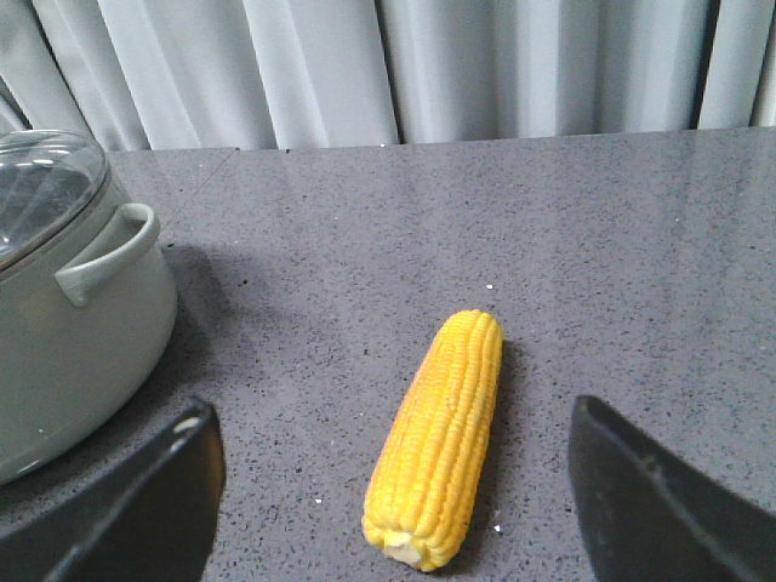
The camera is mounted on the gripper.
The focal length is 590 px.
the corn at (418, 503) less than 100 mm from the end effector fingertips
Options: No | Yes
-> No
